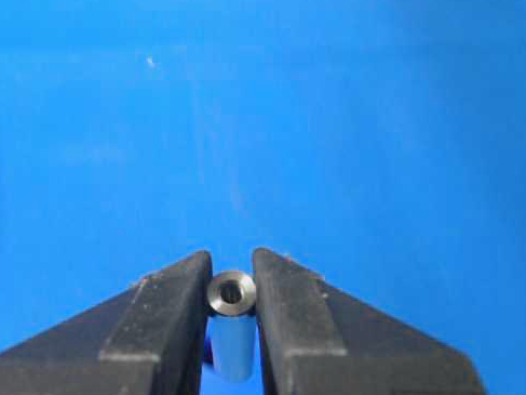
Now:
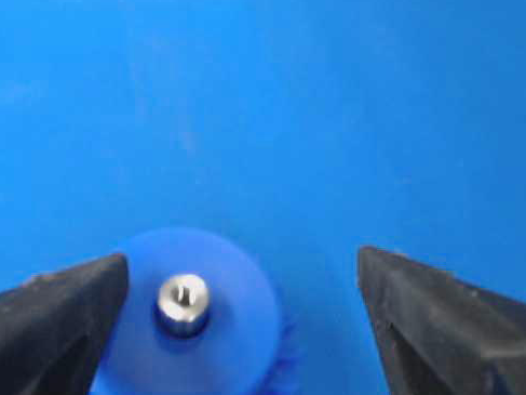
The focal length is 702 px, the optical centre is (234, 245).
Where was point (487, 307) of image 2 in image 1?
on the gripper
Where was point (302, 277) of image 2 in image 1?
hidden
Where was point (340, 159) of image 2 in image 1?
[325, 238]
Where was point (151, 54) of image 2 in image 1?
[182, 148]
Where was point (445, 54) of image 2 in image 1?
[414, 155]
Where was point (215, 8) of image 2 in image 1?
[233, 111]
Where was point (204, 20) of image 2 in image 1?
[224, 121]
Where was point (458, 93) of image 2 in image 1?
[422, 188]
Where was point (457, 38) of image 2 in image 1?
[425, 142]
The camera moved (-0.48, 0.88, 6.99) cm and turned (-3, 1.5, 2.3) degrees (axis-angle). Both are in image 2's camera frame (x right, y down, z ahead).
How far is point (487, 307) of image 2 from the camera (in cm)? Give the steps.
Match in image 1: it moves with the camera, so can't triangulate
Estimated depth: about 11.1 cm
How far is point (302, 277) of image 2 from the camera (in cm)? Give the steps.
Match in image 1: hidden, so can't triangulate
Estimated depth: about 22.1 cm
